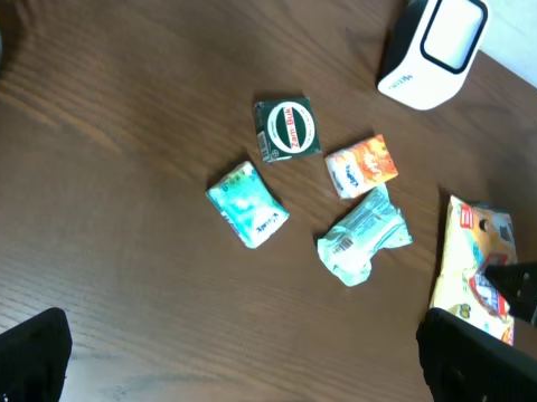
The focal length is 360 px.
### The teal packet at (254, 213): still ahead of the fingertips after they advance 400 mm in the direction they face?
No.

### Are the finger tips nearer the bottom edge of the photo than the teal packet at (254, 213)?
Yes.

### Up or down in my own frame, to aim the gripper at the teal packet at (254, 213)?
Down.

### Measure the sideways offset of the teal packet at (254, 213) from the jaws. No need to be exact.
Right by 14 mm.

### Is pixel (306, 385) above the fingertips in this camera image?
No.

